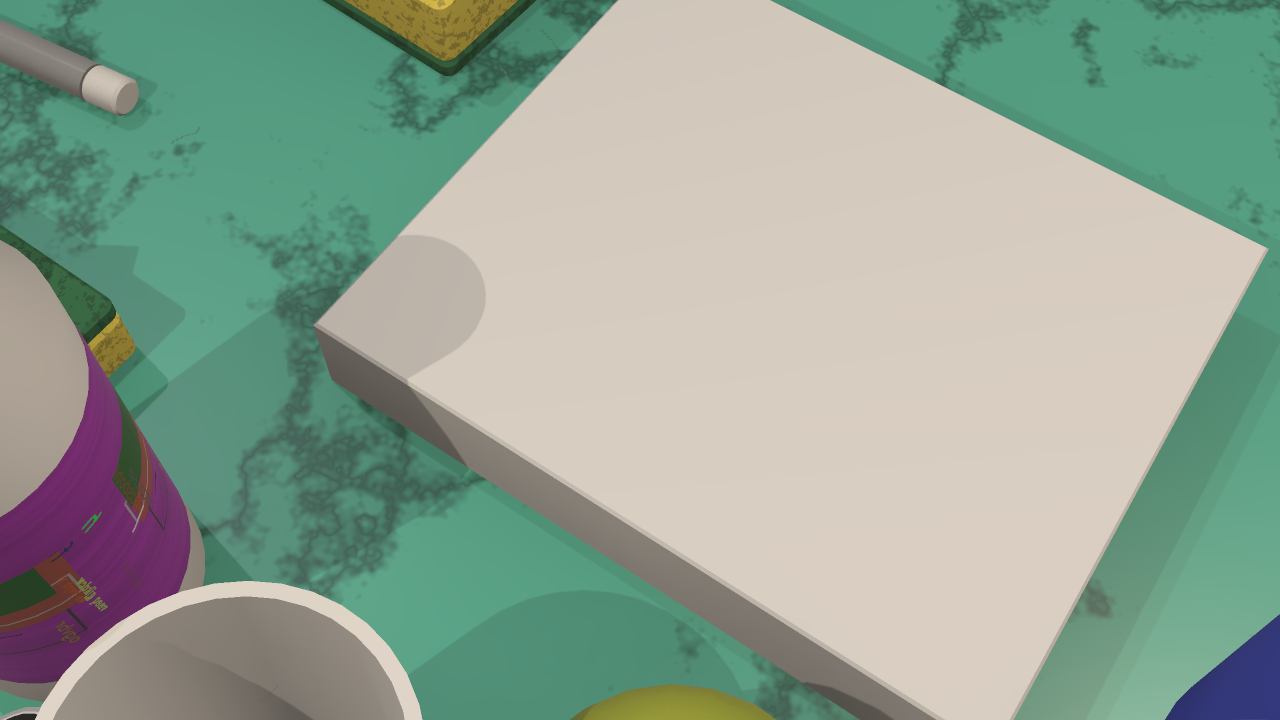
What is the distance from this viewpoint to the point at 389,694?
259 mm

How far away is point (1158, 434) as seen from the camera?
13.61 inches

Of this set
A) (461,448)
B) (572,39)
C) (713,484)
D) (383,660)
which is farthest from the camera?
(572,39)

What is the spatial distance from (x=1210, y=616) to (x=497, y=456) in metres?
0.183

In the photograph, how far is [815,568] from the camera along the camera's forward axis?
326 millimetres

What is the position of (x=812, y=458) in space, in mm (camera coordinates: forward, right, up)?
(340, 42, -24)

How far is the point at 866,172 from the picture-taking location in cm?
38.4

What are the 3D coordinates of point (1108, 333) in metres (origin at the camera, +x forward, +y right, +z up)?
(0.360, 0.119, 0.007)

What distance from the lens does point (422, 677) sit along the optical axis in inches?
13.44

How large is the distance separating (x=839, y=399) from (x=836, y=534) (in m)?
0.036

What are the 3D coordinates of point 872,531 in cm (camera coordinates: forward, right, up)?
(33.1, 5.5, -4.0)

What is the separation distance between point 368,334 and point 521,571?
71 mm

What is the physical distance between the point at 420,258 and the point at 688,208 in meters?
0.072

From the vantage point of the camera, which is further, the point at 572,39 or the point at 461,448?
the point at 572,39

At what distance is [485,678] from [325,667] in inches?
2.77

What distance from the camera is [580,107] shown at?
0.393m

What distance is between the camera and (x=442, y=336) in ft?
1.164

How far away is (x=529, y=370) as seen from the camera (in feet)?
1.150

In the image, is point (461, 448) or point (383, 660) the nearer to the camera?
point (383, 660)

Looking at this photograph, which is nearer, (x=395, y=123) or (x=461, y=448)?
(x=461, y=448)

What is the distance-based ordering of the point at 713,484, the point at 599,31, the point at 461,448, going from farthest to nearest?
the point at 599,31
the point at 461,448
the point at 713,484

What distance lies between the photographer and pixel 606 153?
385 mm

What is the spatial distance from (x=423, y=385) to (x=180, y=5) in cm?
18.1
